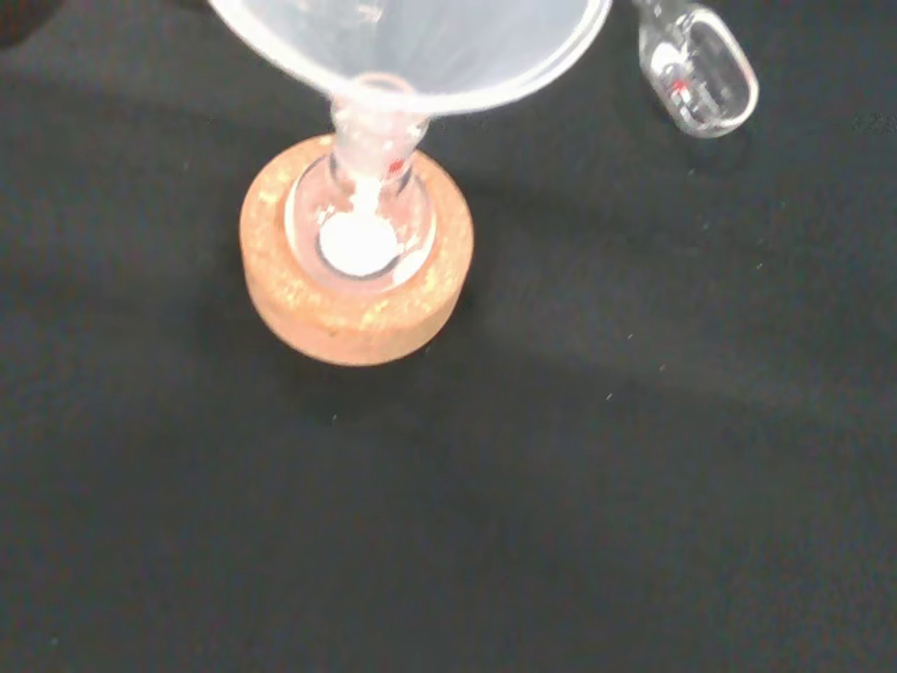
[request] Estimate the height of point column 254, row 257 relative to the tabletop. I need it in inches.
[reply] It's 1.2 inches up.
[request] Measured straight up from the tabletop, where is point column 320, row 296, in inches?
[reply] Its height is 1.2 inches.
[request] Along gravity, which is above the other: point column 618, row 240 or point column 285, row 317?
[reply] It's point column 285, row 317.
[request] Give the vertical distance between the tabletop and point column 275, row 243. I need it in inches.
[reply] Its height is 1.2 inches.
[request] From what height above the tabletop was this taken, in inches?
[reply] The camera is at 11.3 inches.
